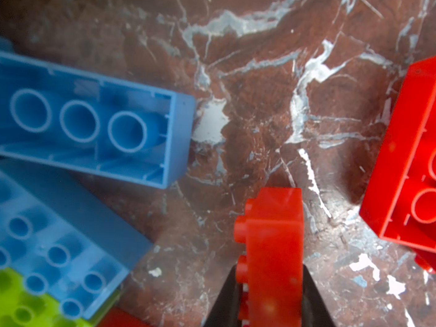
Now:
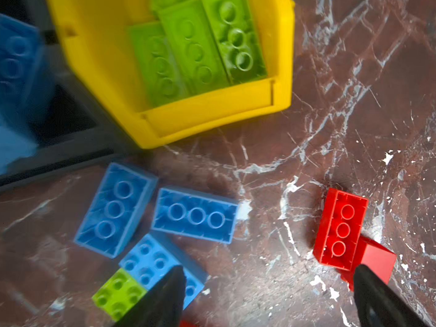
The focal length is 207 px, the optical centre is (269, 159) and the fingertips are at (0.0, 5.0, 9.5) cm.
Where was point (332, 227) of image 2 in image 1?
[418, 156]
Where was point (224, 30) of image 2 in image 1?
out of view
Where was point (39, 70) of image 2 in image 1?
out of view
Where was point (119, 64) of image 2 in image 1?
out of view
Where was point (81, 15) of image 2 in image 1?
out of view
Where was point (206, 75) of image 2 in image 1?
out of view
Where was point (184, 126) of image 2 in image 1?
out of view
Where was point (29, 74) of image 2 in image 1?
out of view
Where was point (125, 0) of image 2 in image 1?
out of view
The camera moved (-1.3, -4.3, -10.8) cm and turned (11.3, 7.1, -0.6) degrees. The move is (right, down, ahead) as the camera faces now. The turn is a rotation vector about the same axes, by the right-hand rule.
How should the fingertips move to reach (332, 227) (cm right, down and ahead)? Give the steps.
Same point in image 1: (418, 156)
Lens distortion: small
Corrected for the turn = (418, 156) rotated by (-11.3, -7.1, 0.6) degrees = (384, 197)
Disparity in x = 384 - 332 = 52 px
Pixels from centre = 384 - 269 = 115 px
Depth = (focal length · move right - pixels from centre · move ahead) / disparity = (207 · (-1.3) - 115 · (-10.8)) / 52 = (-269.1 - (-1242)) / 52 = 972.9 / 52 = 18.7 cm
Right of the camera ≈ 5.6 cm
Down from the camera ≈ 5.8 cm
Offset = (right, down, depth) - fingertips = (5.6, 5.8, 18.7) - (0.0, 5.0, 9.5) = (5.6, 0.8, 9.2) cm
Between the fingers? no
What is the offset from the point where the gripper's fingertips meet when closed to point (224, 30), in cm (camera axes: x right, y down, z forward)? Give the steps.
Same point in image 1: out of view, so can't triangulate
Depth by eye ≈ 15.8 cm
Right of the camera ≈ -3.4 cm
Down from the camera ≈ -9.2 cm
Offset = (right, down, depth) - fingertips = (-3.4, -9.2, 15.8) - (0.0, 5.0, 9.5) = (-3.4, -14.2, 6.3) cm
Between the fingers? no
